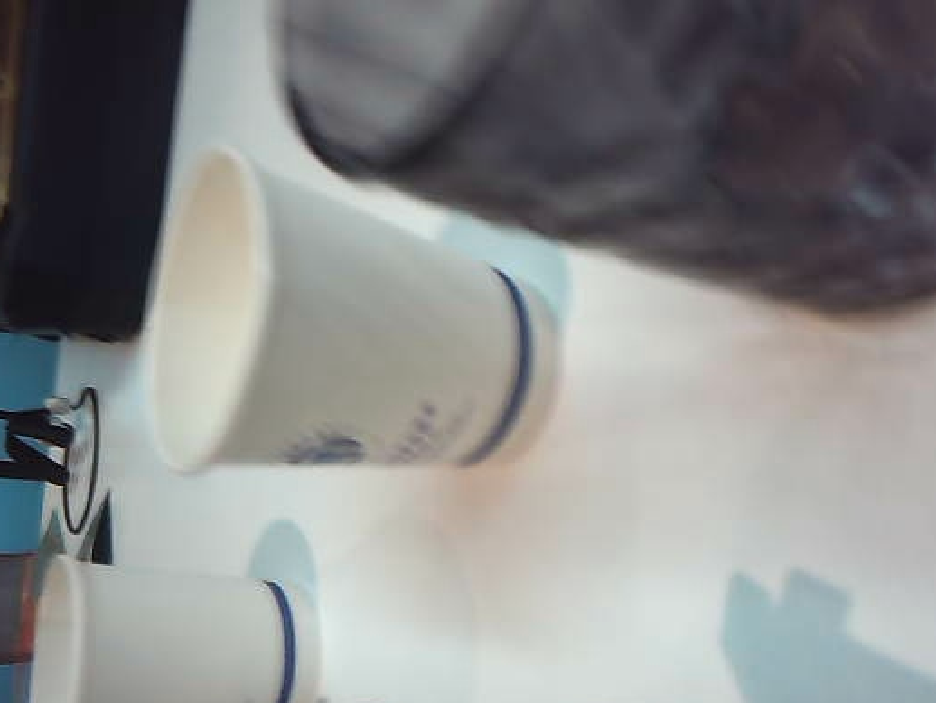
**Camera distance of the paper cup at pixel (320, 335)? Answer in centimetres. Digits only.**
16.4

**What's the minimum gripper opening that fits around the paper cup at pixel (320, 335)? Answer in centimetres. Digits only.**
5.7

